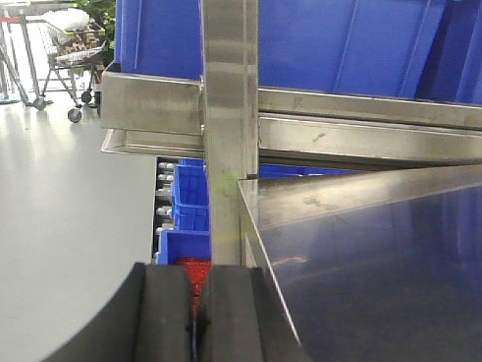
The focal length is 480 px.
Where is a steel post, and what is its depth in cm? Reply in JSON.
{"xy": [229, 105], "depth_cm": 54.3}
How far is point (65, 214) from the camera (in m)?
2.196
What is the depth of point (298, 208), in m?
0.490
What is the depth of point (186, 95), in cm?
57.5
